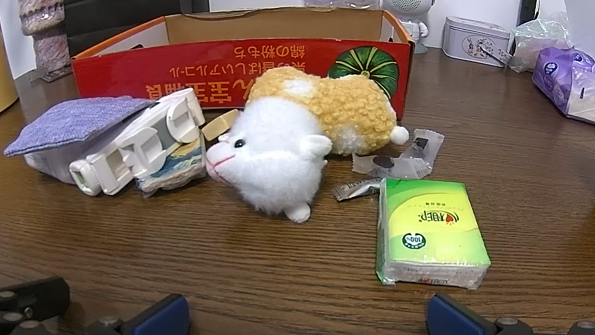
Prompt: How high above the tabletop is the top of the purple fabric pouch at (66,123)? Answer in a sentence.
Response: Measured up from the tabletop, the highest point of the purple fabric pouch at (66,123) is at 5.0 cm.

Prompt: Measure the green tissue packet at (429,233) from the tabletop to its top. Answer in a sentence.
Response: As it sits, the green tissue packet at (429,233) is 2.1 cm tall.

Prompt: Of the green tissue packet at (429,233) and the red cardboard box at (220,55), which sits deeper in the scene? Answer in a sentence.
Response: Measured from the camera, the farther of the green tissue packet at (429,233) and the red cardboard box at (220,55) is the red cardboard box.

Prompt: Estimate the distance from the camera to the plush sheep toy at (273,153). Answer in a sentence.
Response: The estimated depth of the plush sheep toy at (273,153) from the camera is 18.3 cm.

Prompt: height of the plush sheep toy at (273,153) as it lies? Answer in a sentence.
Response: The plush sheep toy at (273,153) rises 5.8 cm from the tabletop.

